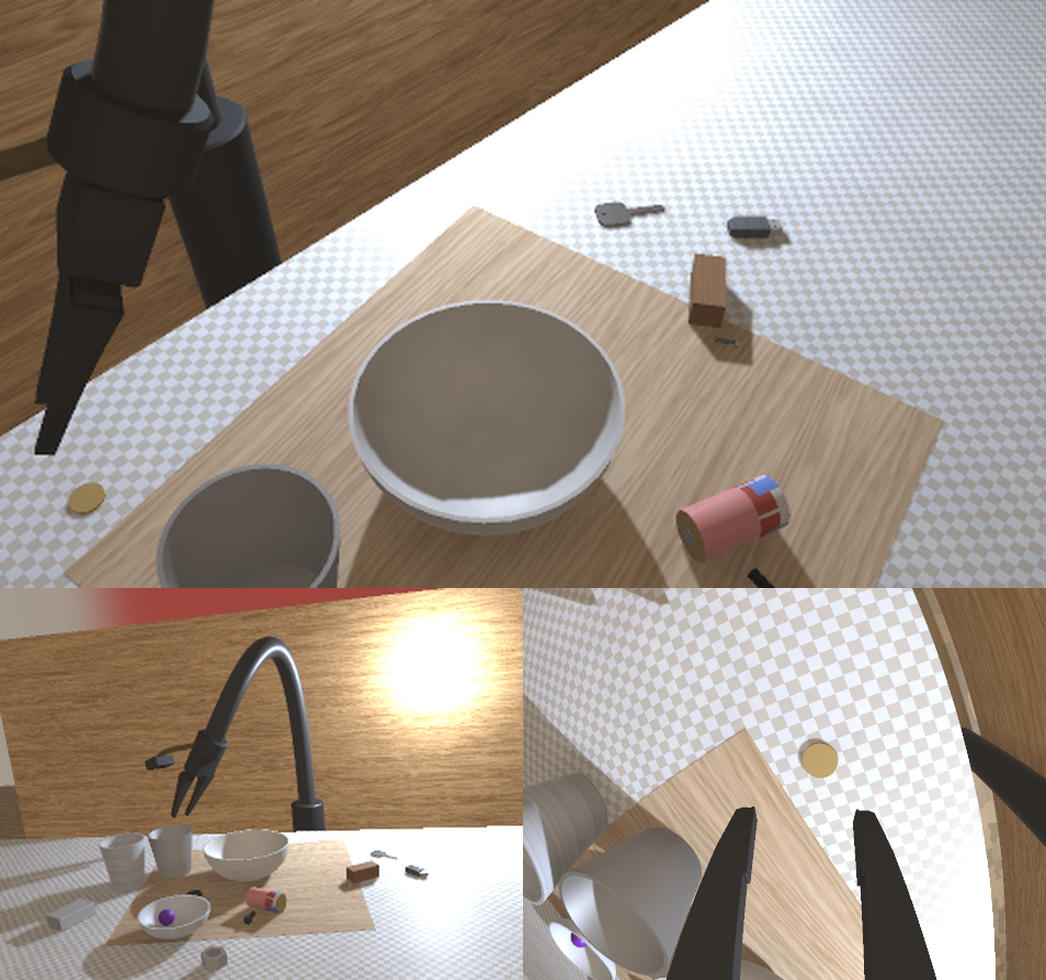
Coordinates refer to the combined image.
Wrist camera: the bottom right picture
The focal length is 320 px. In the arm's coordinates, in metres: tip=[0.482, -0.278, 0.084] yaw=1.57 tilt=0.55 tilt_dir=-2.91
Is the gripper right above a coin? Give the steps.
Coin: at (820, 759)
Where the gripper would land: (823, 761)
Error right in the image ≈ -0.002 m
Error up in the image ≈ 0.001 m
Image right, in the arm's axes = (cos(yaw), sin(yaw)) = (cos(1.57), sin(1.57)) = (0.001, 1.000)
Image up, in the arm's axes = (-sin(yaw), cos(yaw)) = (-1.000, 0.001)
Move = error right · image right + error up · image up = -0.002 · (0.001, 1.000) + 0.001 · (-1.000, 0.001) = (-0.001, -0.002) m
Goal = tip + move = (0.482, -0.278) + (-0.001, -0.002) = (0.481, -0.280) m
Distance to move = √((-0.001)² + (-0.002)²) = 0.002 m
Lined up (within 0.02 m)? 0.002 < 0.02, so yes
